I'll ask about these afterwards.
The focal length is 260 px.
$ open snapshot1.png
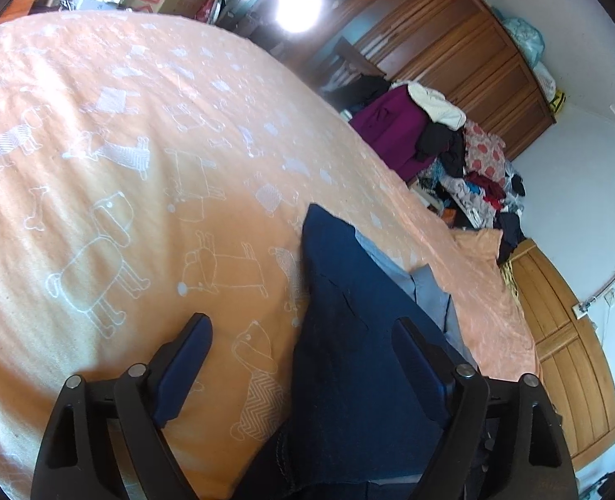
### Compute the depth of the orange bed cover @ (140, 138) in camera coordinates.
Roughly 142 mm from the viewpoint.

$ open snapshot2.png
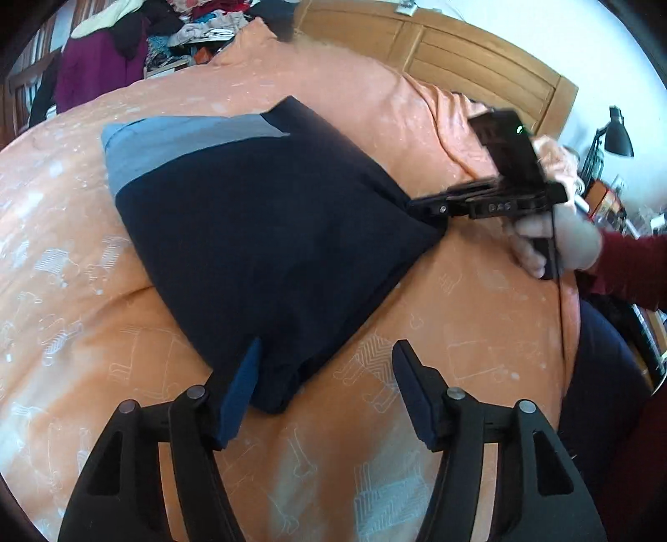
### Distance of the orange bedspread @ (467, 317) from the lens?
About 183 mm from the camera.

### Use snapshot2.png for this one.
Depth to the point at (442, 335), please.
Depth: 165 mm.

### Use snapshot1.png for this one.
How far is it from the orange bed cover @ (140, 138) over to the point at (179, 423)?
It's about 177 mm.

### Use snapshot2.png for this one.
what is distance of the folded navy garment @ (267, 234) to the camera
The camera is 147 mm from the folded navy garment @ (267, 234).

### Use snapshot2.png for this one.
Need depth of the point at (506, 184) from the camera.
Depth: 214 mm.

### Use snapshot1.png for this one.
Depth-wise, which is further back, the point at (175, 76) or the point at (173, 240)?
The point at (175, 76), I'd say.

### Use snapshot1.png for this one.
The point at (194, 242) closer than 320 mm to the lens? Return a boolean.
true

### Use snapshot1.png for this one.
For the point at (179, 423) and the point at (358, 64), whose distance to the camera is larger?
The point at (358, 64) is farther.

